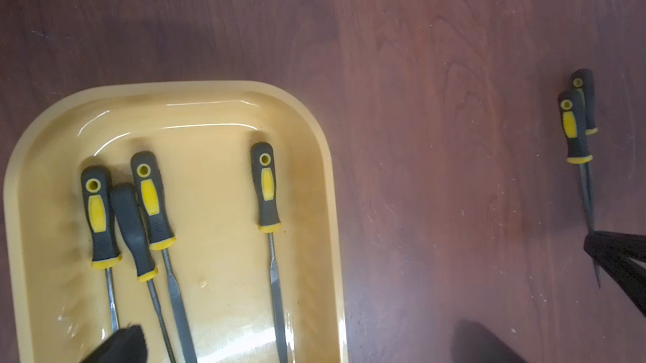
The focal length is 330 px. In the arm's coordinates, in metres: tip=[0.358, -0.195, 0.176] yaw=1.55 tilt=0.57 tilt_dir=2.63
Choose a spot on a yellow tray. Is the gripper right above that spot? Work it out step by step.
Yellow tray: pixel (198, 123)
Going straight down, the gripper lands at: (240, 223)
Error right in the image ≈ -0.030 m
Error up in the image ≈ 0.070 m
Image right, in the arm's axes = (cos(yaw), sin(yaw)) = (cos(1.55), sin(1.55)) = (0.021, 1.000)
Image up, in the arm's axes = (-sin(yaw), cos(yaw)) = (-1.000, 0.021)
Move = error right * image right + error up * image up = -0.030 * (0.021, 1.000) + 0.070 * (-1.000, 0.021) = (-0.071, -0.029) m
New position = tip + move = (0.358, -0.195) + (-0.071, -0.029) = (0.287, -0.224) m
Distance to move = sqrt((-0.071)^2 + (-0.029)^2) = 0.077 m
Lined up (within 0.02 m)? 0.077 >= 0.02, so no
